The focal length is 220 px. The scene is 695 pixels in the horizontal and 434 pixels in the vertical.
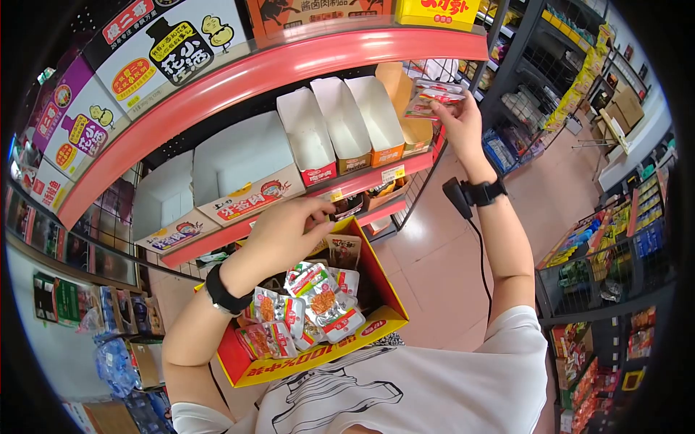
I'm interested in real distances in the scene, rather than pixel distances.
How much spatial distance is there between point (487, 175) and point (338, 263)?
1.006 feet

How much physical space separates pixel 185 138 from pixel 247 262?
49.6cm

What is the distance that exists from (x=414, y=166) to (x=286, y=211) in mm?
368

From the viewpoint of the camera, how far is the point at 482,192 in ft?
0.922

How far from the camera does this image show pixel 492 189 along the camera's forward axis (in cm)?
26.9

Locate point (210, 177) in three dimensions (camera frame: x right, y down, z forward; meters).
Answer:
(-0.306, -0.087, 0.436)

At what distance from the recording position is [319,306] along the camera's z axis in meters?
0.365

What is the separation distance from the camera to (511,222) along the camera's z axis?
262mm

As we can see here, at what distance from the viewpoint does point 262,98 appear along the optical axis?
49.6cm

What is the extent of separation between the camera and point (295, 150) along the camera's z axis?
19.56 inches

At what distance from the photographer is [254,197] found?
391mm

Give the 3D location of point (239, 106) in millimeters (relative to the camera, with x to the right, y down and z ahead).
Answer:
(-278, -291, 490)

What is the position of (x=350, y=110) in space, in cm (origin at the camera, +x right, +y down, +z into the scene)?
(1.4, -25.1, 48.7)

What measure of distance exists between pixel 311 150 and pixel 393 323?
0.402m

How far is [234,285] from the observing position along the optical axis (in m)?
0.209

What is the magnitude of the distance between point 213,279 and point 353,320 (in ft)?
0.812

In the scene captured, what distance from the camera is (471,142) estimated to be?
0.268 m
